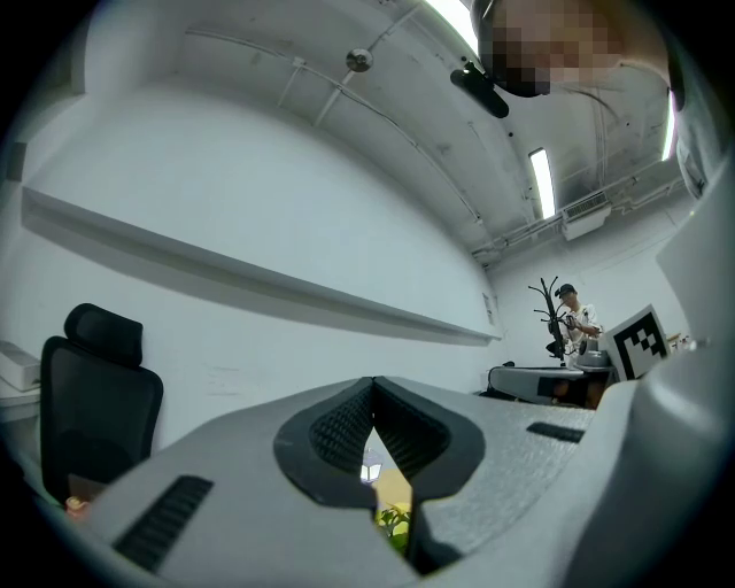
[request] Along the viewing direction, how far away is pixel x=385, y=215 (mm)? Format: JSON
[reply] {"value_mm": 1443}
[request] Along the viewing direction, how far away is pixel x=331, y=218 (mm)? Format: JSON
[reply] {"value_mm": 1016}
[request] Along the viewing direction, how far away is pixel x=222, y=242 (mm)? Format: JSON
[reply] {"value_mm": 576}
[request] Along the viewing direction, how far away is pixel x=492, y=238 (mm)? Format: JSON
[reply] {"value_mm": 2811}
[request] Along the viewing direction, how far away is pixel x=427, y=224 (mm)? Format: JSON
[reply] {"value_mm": 2052}
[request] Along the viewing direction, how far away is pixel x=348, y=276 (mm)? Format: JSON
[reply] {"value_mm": 958}
